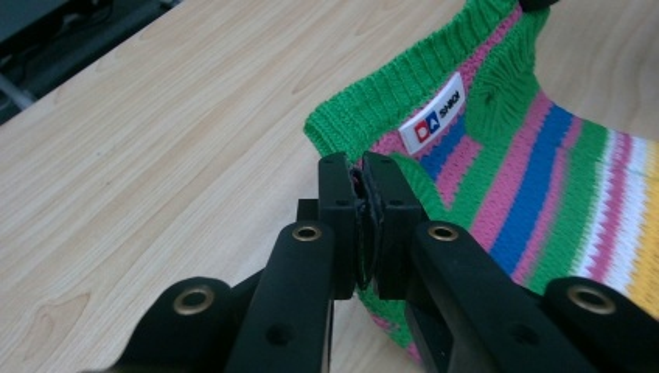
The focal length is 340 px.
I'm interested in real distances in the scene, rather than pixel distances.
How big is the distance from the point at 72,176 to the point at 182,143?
7.6cm

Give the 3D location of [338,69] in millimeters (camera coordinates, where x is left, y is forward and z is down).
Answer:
(-6, 251, -88)

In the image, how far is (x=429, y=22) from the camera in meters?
0.27

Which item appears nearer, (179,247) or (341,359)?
(341,359)

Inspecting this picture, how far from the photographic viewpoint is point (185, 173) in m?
0.21

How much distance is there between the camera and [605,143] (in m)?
0.18

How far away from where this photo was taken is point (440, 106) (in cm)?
15.2

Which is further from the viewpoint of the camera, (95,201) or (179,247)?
(95,201)

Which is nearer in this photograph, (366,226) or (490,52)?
(366,226)

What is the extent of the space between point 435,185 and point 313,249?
0.12 meters

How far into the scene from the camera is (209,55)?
278 millimetres

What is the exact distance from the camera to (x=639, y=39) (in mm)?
233

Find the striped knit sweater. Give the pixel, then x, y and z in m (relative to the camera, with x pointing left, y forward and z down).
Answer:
[536,193], at (-0.107, 0.174, 0.003)

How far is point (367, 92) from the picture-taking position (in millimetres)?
136

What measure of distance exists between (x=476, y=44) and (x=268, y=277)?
139 millimetres

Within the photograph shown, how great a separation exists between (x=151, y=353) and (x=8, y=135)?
0.999 feet

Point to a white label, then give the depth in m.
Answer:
(431, 114), 0.151 m

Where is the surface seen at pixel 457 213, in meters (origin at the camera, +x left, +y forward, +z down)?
(-0.065, 0.170, 0.014)

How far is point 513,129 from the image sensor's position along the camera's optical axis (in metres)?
0.19
